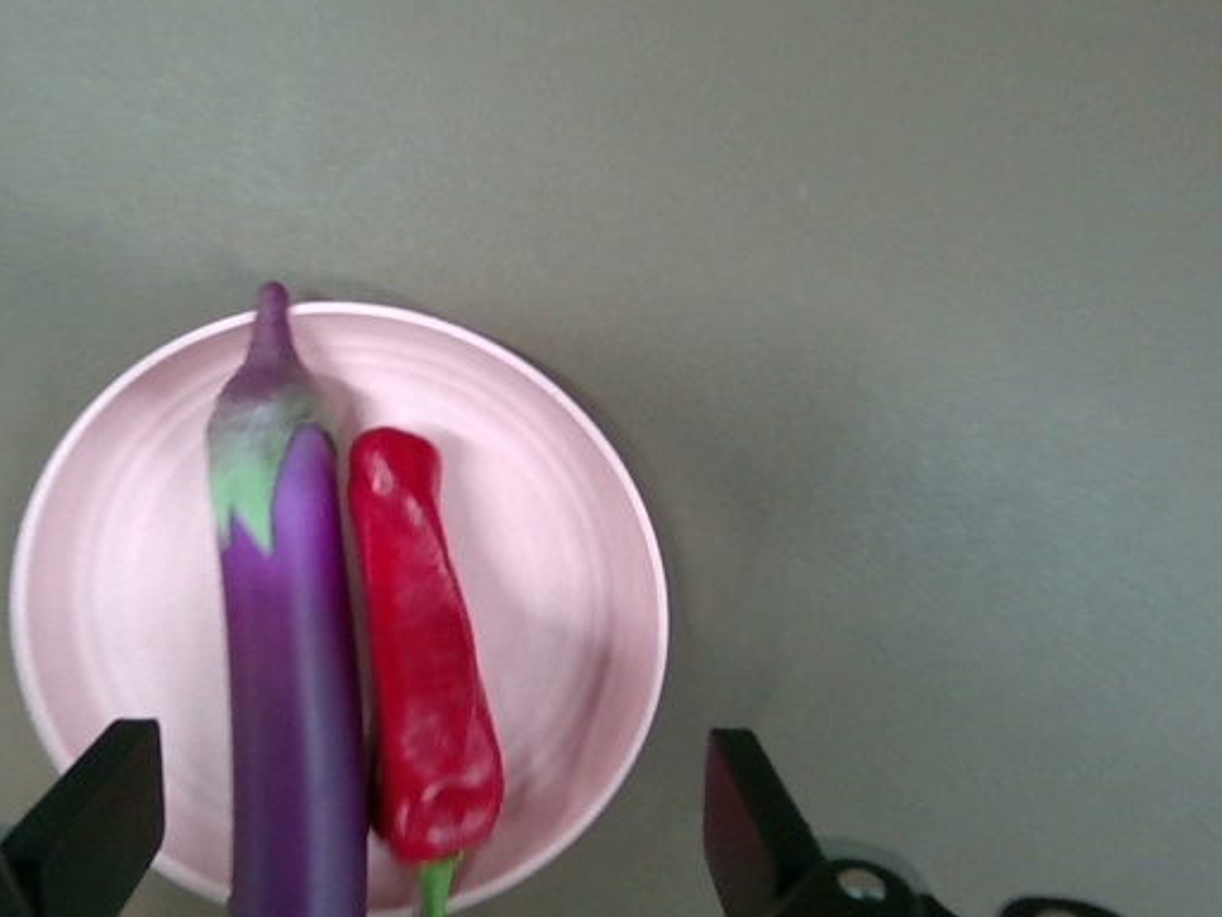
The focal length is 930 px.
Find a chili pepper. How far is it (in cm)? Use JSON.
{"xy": [441, 784], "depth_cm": 26.3}
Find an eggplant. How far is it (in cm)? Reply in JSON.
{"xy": [298, 903], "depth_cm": 25.5}
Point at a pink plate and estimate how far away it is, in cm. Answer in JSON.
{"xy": [551, 541], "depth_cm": 29.5}
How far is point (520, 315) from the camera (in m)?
0.291
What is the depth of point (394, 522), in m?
0.254
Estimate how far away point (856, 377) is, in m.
0.294
